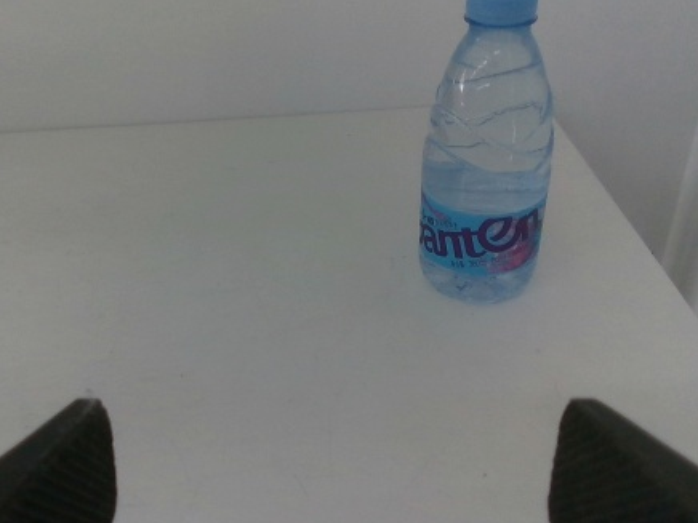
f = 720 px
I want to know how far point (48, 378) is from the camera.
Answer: Approx. 36.3 cm
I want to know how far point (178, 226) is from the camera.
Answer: Approx. 48.5 cm
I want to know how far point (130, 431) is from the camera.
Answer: Approx. 33.4 cm
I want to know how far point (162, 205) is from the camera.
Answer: Approx. 50.8 cm
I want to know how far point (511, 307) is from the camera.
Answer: Approx. 41.3 cm
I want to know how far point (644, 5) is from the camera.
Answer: Approx. 61.7 cm
